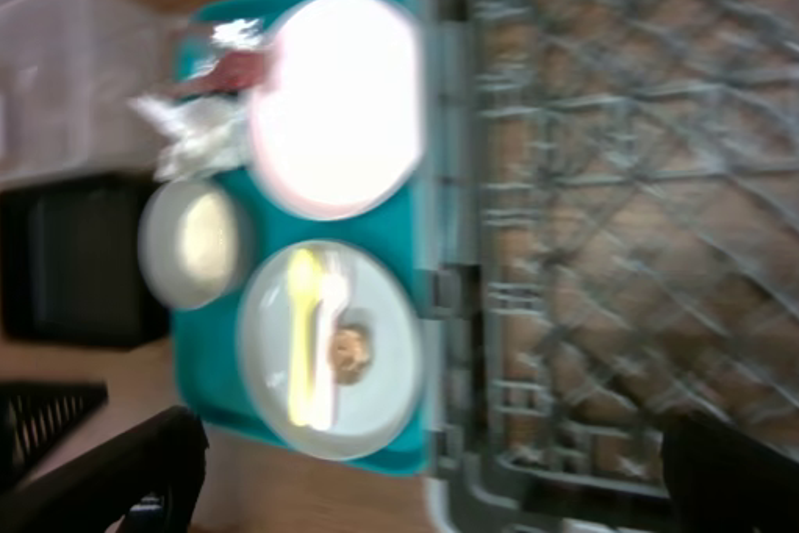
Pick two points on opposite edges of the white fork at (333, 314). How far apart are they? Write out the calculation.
Actual size: about 16.1 cm
Edge pixels: (323, 430), (339, 251)
Size in the image = sqrt((339 - 323)^2 + (430 - 251)^2) = 180 px
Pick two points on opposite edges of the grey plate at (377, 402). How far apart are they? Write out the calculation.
Actual size: about 18.6 cm
Edge pixels: (329, 241), (329, 458)
Size in the image = 458 - 241 = 217 px
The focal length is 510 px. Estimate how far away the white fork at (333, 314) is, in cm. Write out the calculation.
Depth = focal length * actual size / size in the image = 510 * 16.1 / 180 = 45.6 cm
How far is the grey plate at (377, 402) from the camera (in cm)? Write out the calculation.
Depth = focal length * actual size / size in the image = 510 * 18.6 / 217 = 43.7 cm
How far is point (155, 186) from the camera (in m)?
0.53
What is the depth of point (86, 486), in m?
0.06
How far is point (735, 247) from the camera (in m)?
0.31
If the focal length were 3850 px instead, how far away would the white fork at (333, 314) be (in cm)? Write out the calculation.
Depth = focal length * actual size / size in the image = 3850 * 16.1 / 180 = 344.4 cm
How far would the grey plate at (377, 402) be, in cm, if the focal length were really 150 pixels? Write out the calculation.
Depth = focal length * actual size / size in the image = 150 * 18.6 / 217 = 12.9 cm
